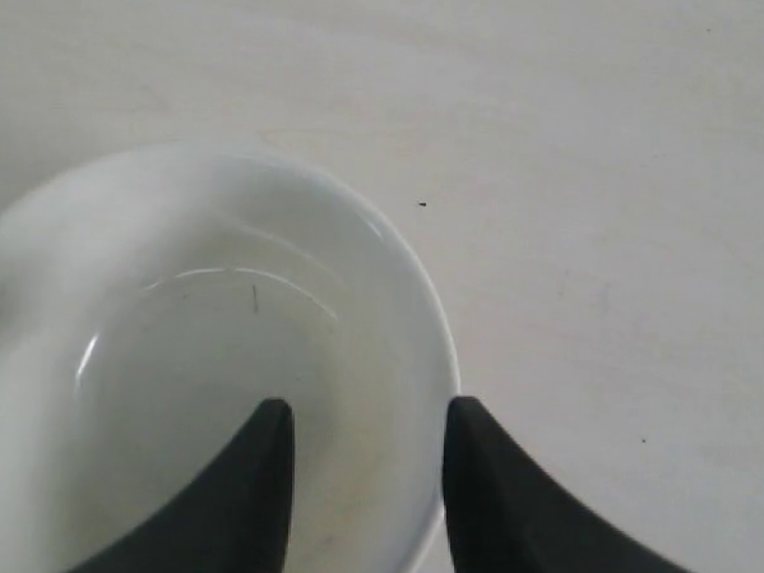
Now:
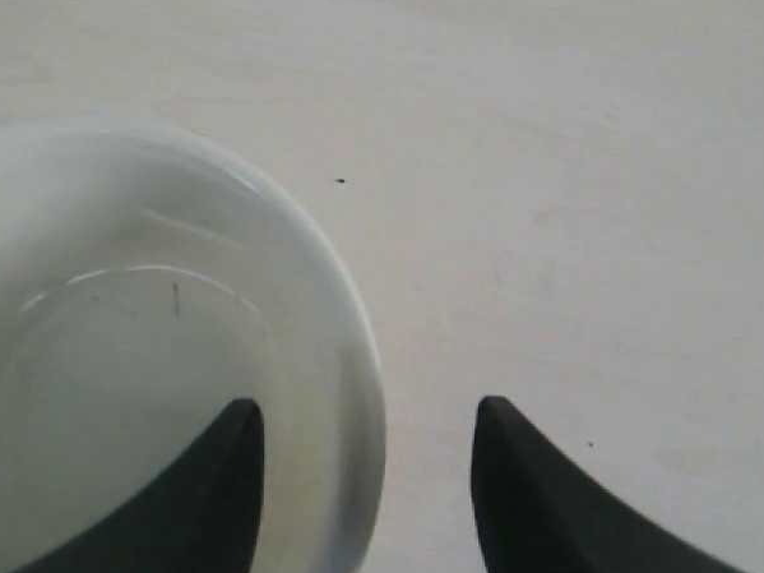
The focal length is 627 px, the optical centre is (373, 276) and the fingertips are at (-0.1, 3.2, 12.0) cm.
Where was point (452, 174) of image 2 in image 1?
[520, 201]
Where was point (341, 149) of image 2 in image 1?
[423, 176]
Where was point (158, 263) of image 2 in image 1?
[244, 267]
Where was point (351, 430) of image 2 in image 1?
[419, 416]
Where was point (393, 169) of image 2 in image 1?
[469, 194]
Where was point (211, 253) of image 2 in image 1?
[293, 259]
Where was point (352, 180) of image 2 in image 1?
[433, 203]
